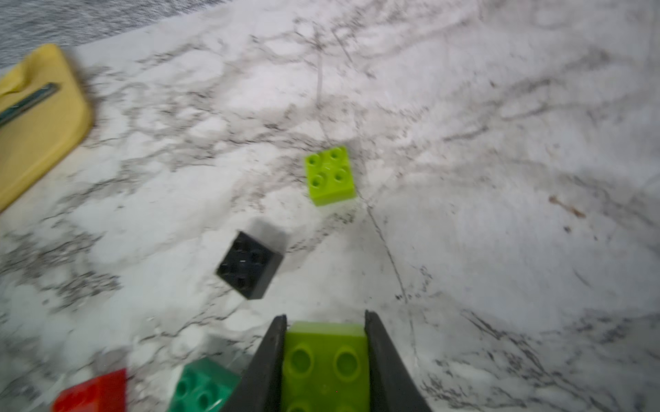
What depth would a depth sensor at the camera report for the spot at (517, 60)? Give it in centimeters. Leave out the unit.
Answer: 17.7
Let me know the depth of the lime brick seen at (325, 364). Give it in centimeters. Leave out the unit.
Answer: 7.5
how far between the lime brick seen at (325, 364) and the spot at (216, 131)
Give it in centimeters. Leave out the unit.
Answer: 21.3
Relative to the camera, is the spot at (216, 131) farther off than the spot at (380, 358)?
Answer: Yes
